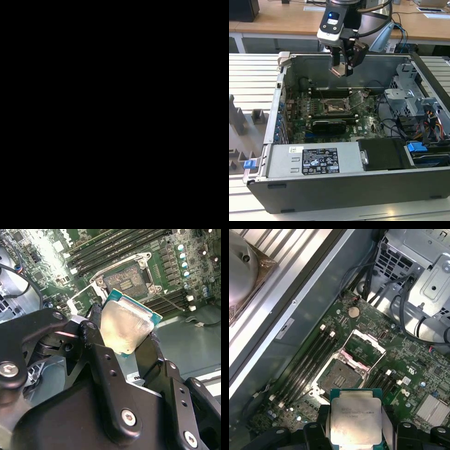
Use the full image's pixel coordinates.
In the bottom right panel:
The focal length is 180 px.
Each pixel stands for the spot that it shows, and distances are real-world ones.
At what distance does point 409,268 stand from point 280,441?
274 mm

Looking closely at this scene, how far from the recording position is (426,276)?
24.5cm

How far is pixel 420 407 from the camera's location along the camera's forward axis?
300 millimetres

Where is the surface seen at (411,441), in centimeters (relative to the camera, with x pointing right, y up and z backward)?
(3.7, -5.3, -9.2)

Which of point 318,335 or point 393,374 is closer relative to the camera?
point 393,374

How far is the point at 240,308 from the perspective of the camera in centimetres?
35.7

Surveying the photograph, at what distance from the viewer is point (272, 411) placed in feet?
1.053

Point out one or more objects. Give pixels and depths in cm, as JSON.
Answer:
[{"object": "cpu cover", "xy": [364, 350], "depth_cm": 32.3}]

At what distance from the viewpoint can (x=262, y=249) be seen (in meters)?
0.375

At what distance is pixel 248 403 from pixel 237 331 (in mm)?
158

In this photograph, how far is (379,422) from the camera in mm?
150

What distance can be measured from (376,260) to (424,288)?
4.27 inches

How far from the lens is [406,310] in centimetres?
33.9

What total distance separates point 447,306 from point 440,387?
0.458ft

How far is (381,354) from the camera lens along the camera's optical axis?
0.321 meters

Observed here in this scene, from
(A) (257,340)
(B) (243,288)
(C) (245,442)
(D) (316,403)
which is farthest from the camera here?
(B) (243,288)

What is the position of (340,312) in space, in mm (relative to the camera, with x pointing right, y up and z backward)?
(2, 49, -330)
